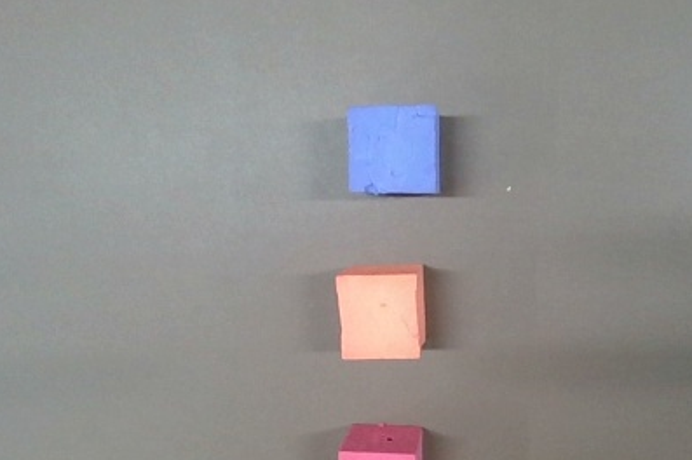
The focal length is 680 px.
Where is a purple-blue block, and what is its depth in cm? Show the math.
Position in the image: (394, 140)
Edges: (350, 151), (438, 149)
Span in the image = sqrt((438 - 350)^2 + (151 - 149)^2) = 88 px
Physical span ≈ 6.2 cm
Distance from the camera = focal length * physical span / span in the image = 680 * 6.2 / 88 = 47.9 cm
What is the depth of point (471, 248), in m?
0.536
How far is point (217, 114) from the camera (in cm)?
53.2
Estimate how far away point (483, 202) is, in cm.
52.8
